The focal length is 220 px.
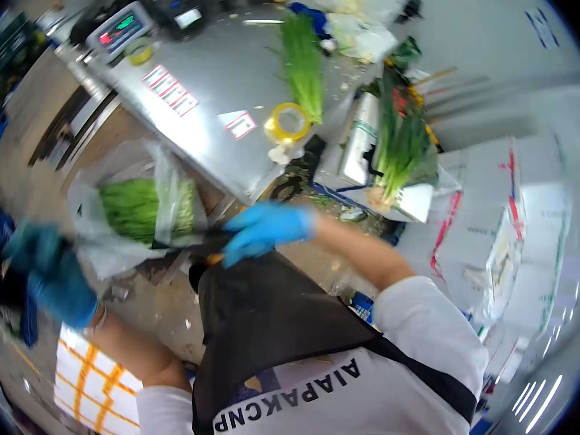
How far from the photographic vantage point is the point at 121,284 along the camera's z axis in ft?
3.75

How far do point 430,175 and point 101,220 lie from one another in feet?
4.59

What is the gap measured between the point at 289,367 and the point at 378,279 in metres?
0.24

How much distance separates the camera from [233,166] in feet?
1.90

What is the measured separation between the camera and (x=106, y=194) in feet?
1.91

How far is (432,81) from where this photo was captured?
1.36m

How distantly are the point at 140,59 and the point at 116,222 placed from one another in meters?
0.53

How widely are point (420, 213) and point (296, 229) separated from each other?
99.2 cm

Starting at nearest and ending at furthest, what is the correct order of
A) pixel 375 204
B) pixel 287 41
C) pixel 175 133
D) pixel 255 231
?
pixel 255 231, pixel 175 133, pixel 287 41, pixel 375 204

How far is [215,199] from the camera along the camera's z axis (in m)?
0.79

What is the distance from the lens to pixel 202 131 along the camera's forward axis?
0.54 metres

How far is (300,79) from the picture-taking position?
1.974 ft

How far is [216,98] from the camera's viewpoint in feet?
1.80

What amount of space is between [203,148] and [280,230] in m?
0.37

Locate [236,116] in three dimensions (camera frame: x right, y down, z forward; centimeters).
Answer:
(-14.7, -28.1, 56.6)

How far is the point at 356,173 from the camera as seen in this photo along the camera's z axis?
34.31 inches

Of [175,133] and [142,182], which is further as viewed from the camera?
[142,182]

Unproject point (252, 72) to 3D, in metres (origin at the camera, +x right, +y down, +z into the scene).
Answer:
(-0.111, -0.444, 0.575)

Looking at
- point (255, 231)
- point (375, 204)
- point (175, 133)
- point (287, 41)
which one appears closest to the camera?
point (255, 231)

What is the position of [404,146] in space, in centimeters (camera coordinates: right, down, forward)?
(53.8, -32.6, 90.5)

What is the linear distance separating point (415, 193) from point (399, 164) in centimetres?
21.3

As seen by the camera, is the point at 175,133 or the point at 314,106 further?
the point at 314,106
